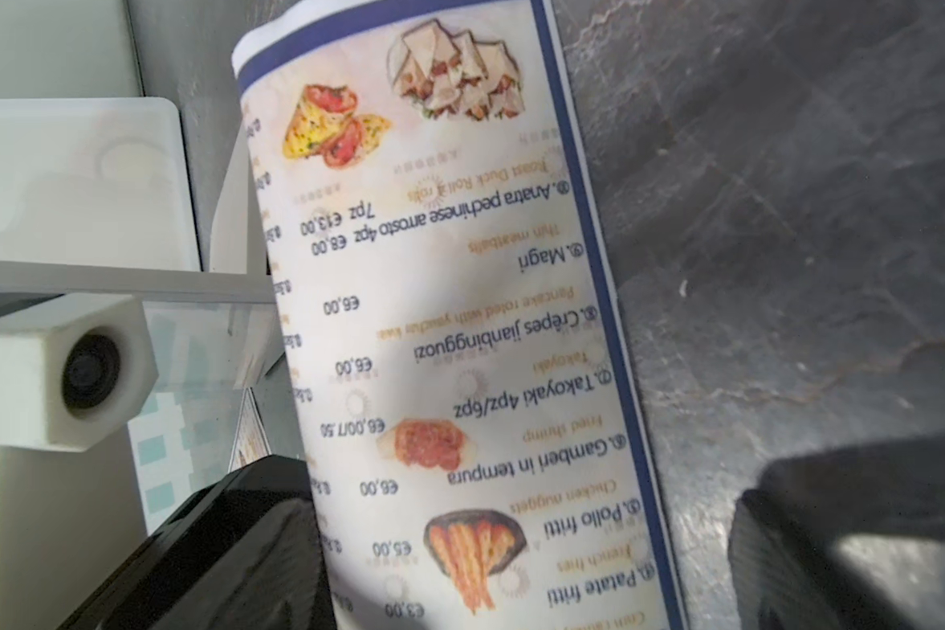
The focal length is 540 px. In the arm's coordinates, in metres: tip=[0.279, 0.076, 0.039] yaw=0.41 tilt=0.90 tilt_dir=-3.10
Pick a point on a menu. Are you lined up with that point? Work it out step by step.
Menu: at (494, 537)
Where the gripper would land if lowered vertically: (596, 496)
Offset right in the image ~ -0.013 m
Offset up in the image ~ -0.008 m
Image right, in the arm's axes = (cos(yaw), sin(yaw)) = (cos(0.41), sin(0.41)) = (0.917, 0.399)
Image up, in the arm's axes = (-sin(yaw), cos(yaw)) = (-0.399, 0.917)
Move = offset right * image right + offset up * image up = -0.013 * (0.917, 0.399) + (-0.008) * (-0.399, 0.917) = (-0.009, -0.013) m
Target = tip + move = (0.279, 0.076) + (-0.009, -0.013) = (0.270, 0.063) m
Length of the move = sqrt((-0.009)**2 + (-0.013)**2) = 0.016 m
Lined up (within 0.02 m)? 0.016 < 0.02, so yes
